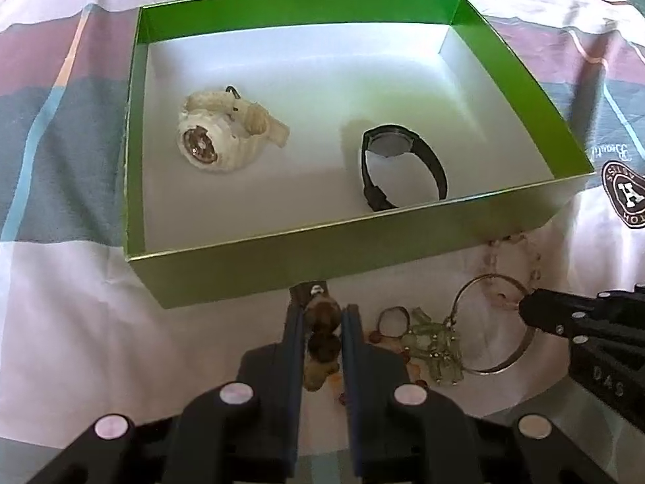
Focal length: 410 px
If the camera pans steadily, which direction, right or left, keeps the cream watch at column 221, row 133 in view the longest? left
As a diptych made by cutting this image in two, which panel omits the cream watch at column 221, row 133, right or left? right
